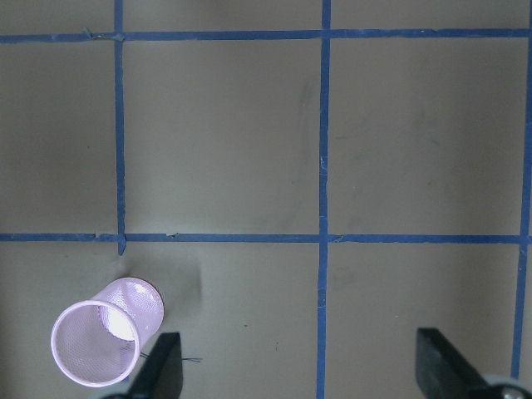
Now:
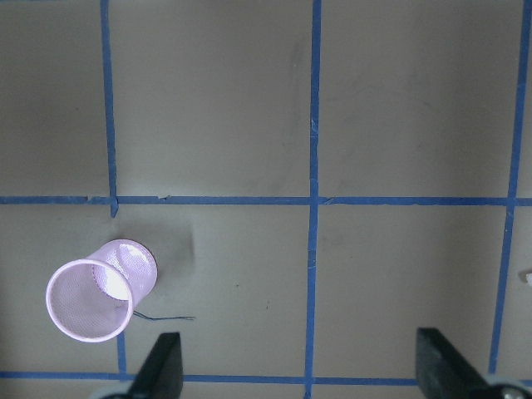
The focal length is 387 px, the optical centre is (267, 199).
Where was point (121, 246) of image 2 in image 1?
[128, 284]
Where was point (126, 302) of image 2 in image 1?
[132, 342]
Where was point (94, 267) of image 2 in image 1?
[100, 308]
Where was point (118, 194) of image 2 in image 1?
[126, 231]
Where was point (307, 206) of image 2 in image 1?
[317, 244]
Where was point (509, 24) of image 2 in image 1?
[515, 65]
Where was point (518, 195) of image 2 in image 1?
[530, 233]
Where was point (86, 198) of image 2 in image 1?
[93, 235]
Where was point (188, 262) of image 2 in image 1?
[195, 301]
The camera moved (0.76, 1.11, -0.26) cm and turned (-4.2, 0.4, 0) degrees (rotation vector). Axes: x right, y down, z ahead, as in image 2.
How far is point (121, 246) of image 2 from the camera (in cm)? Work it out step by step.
Match in image 1: (128, 284)
Lens distortion: small
With the camera's turn undone = (128, 284) rotated by (4.2, -0.4, 0) degrees = (127, 255)
Shift in y = 255 - 246 = 9 px, too small to triangulate
Depth by eye ≈ 47.1 cm
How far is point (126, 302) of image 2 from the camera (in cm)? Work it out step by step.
Match in image 1: (132, 342)
Lens distortion: small
With the camera's turn undone = (132, 342) rotated by (4.2, -0.4, 0) degrees = (132, 311)
Shift in y = 311 - 302 = 9 px, too small to triangulate
Depth by eye ≈ 48.6 cm
